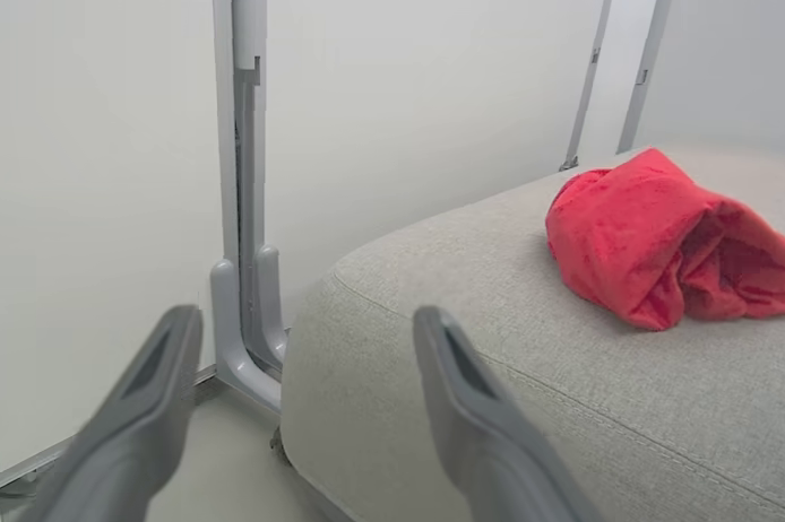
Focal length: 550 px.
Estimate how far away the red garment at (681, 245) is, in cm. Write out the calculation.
True size ≈ 10.0 cm
Edges: (632, 323), (714, 193)
Apparent size = √((714 − 632)² + (323 − 193)²) = 154 px
Depth = focal length × true size / apparent size = 550 × 10.0 / 154 = 35.7 cm
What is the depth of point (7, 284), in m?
0.56
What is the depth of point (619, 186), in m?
0.42
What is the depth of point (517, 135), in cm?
125.8
